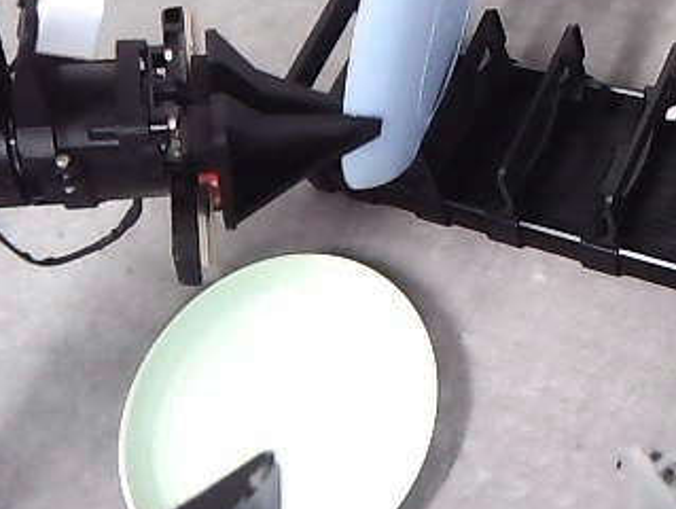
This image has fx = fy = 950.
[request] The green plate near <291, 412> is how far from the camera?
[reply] 583 millimeters
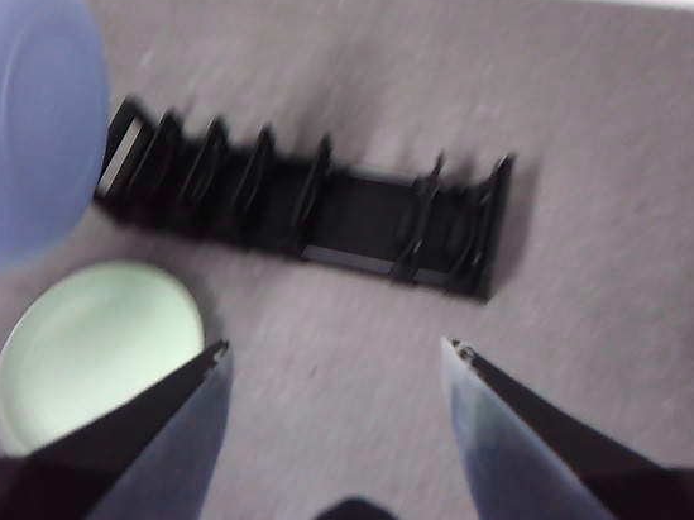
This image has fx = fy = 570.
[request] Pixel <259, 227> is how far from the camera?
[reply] 590 millimeters
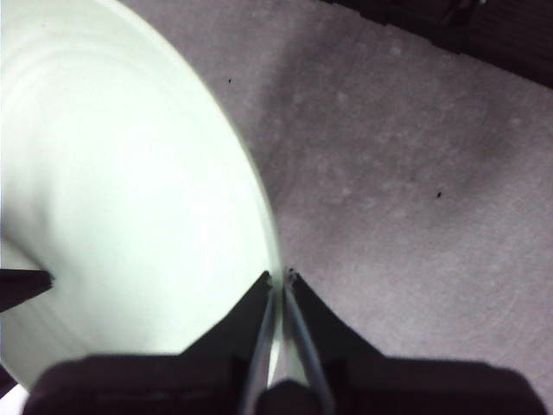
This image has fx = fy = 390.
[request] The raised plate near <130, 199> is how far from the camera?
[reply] 163 millimeters
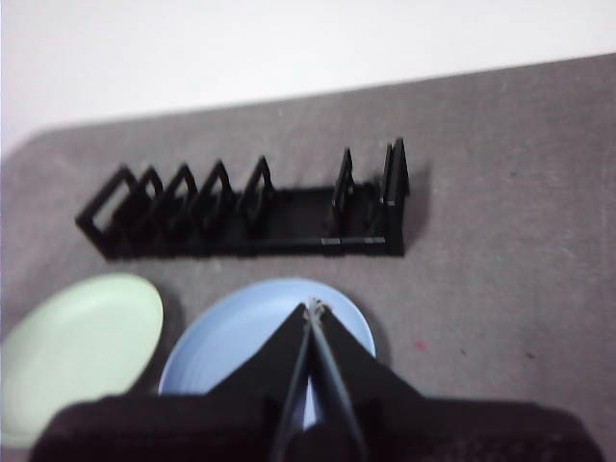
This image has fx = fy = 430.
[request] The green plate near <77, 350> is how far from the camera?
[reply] 491 millimeters
